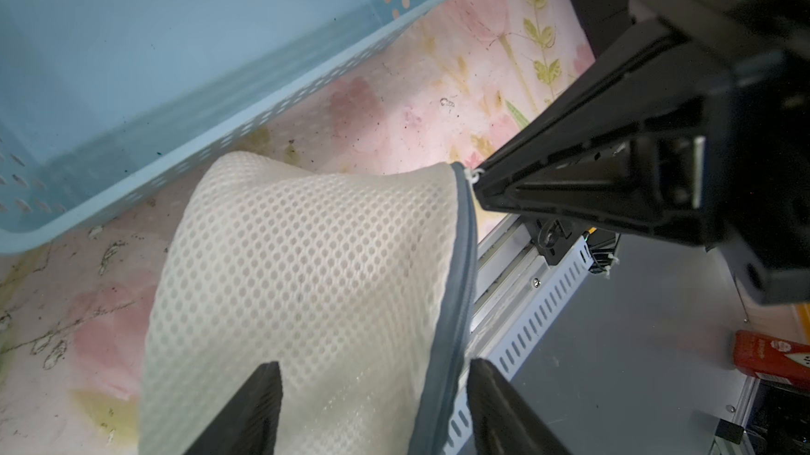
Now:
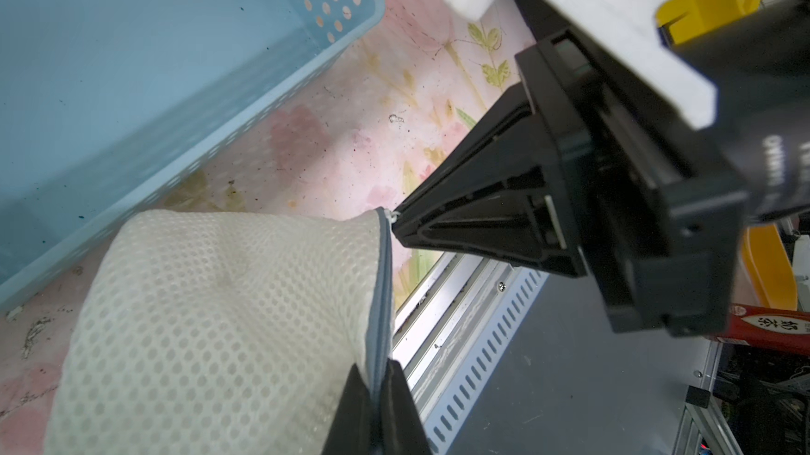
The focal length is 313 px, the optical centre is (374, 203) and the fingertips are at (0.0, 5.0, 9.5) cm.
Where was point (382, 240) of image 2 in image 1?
[461, 199]
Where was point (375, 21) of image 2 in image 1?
out of view
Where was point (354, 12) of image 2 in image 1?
out of view
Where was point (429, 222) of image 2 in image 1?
[518, 181]
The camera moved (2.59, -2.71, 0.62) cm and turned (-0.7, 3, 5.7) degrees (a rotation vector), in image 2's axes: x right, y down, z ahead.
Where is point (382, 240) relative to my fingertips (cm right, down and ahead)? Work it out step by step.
In image 1: (461, 199)
Lens distortion: small
With the camera's turn undone = (461, 199) rotated by (0.7, -3, -5.7) degrees = (443, 188)
Disparity in x = 443 - 382 = 61 px
Pixels from centre = 443 - 374 = 69 px
Depth = (focal length * move right - pixels from centre * move ahead) / disparity = (313 * 2.59 - 69 * 0.62) / 61 = (810.67 - 42.78) / 61 = 767.89 / 61 = 12.6 cm
Right of the camera = (x - centre x) * depth / focal length = (382 - 374) * 12.6 / 313 = 0.3 cm
Down from the camera = (y - centre y) * depth / focal length = (240 - 203) * 12.6 / 313 = 1.5 cm
Offset = (right, down, depth) - fingertips = (0.3, 1.5, 12.6) - (0.0, 5.0, 9.5) = (0.3, -3.5, 3.1) cm
Between the fingers? no
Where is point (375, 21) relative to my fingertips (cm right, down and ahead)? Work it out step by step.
In image 1: out of view, so can't triangulate
Depth by eye ≈ 22.0 cm
Right of the camera ≈ 0.1 cm
Down from the camera ≈ -12.0 cm
Offset = (right, down, depth) - fingertips = (0.1, -12.0, 22.0) - (0.0, 5.0, 9.5) = (0.1, -17.0, 12.5) cm
Between the fingers? no
